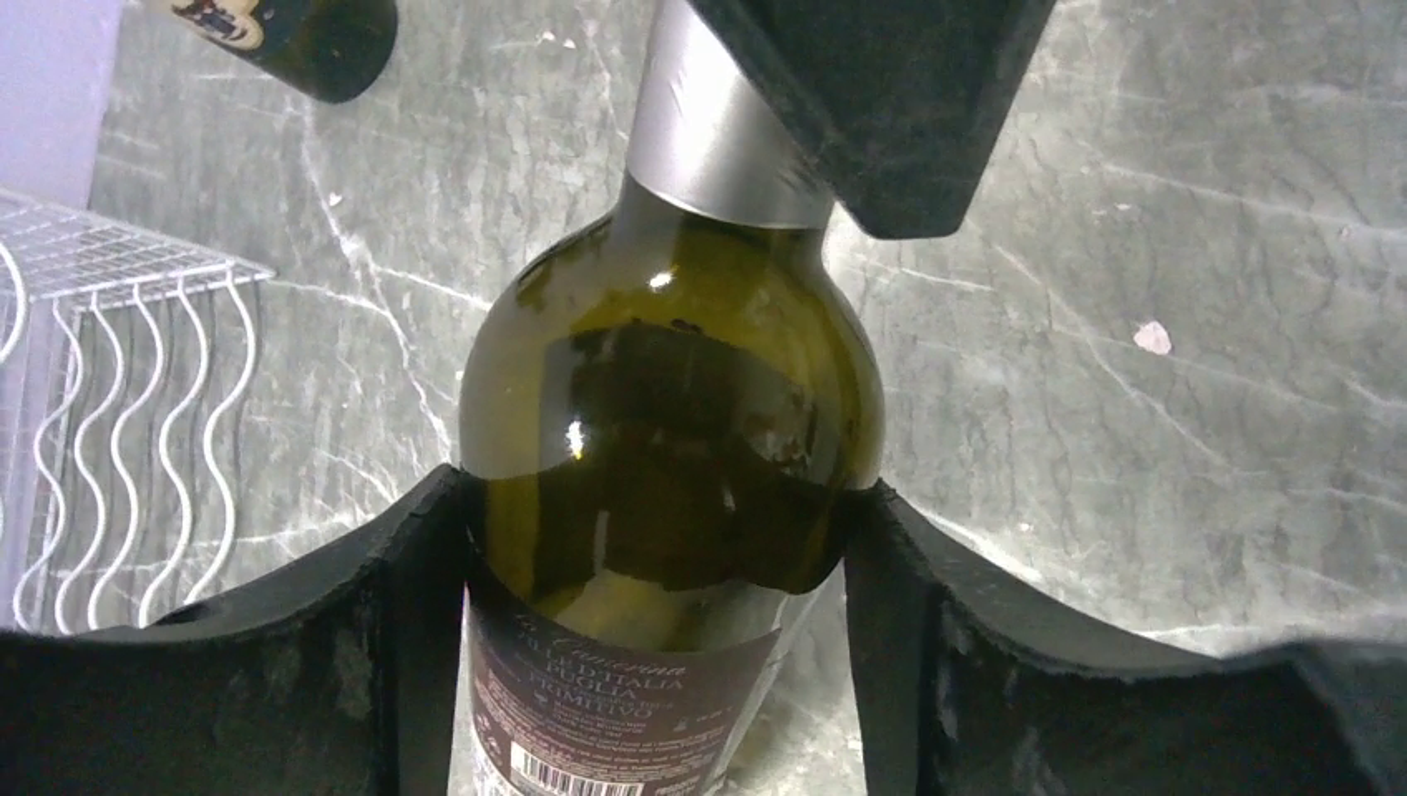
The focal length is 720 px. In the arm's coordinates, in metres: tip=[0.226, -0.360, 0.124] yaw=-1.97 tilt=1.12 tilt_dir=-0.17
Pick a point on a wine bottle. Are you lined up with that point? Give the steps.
Wine bottle: pixel (671, 397)
Where the gripper would land if lowered vertically: (672, 486)
Offset right in the image ≈ 0.024 m
Offset up in the image ≈ 0.009 m
Image right, in the arm's axes = (cos(yaw), sin(yaw)) = (cos(-1.97), sin(-1.97)) = (-0.389, -0.921)
Image up, in the arm's axes = (-sin(yaw), cos(yaw)) = (0.921, -0.389)
Move = offset right × image right + offset up × image up = 0.024 × (-0.389, -0.921) + 0.009 × (0.921, -0.389) = (-0.001, -0.026) m
Goal = tip + move = (0.226, -0.360) + (-0.001, -0.026) = (0.225, -0.386) m
Distance to move = √((-0.001)² + (-0.026)²) = 0.026 m
Lined up (within 0.02 m)? 0.026 ≥ 0.02, so no
